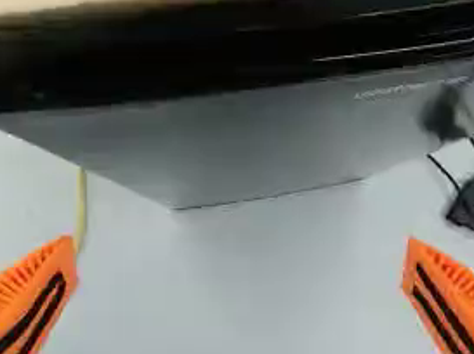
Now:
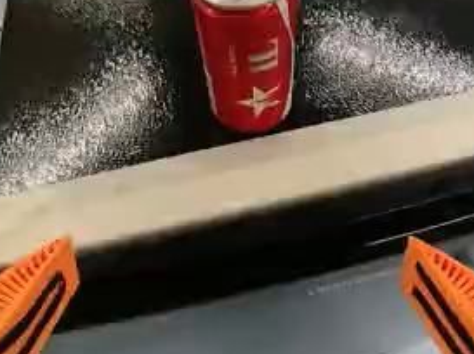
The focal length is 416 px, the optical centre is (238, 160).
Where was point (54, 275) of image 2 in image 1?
on the gripper
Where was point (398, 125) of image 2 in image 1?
out of view
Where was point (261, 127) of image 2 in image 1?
out of view
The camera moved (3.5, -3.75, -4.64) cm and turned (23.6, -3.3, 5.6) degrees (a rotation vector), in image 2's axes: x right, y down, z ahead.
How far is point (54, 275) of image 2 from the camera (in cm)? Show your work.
Match in image 1: it moves with the camera, so can't triangulate
Depth ≈ 16.1 cm
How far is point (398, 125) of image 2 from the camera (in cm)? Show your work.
Match in image 1: out of view, so can't triangulate
Depth ≈ 28.8 cm
